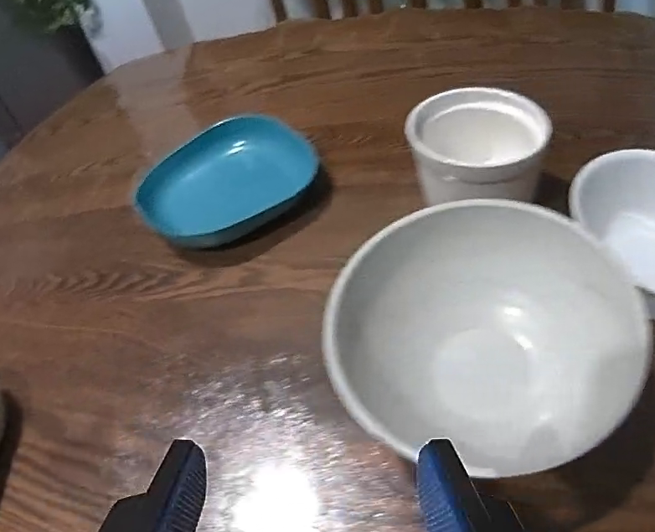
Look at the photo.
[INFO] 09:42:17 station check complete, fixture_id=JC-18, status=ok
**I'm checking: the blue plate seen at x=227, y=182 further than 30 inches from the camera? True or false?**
false

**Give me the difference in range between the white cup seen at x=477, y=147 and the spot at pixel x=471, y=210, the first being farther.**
2.7 inches

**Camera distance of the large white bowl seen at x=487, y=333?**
10.3 inches

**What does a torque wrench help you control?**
It helps you control how tightly a bolt or nut is turned.

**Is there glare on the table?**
Yes, a bright patch near the bottom.

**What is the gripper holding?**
Nothing, it's empty.

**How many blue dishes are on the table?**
There is one blue dish on the table.

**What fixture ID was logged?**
The logged fixture ID is JC-18.

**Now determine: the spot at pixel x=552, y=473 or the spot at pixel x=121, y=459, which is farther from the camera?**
the spot at pixel x=121, y=459

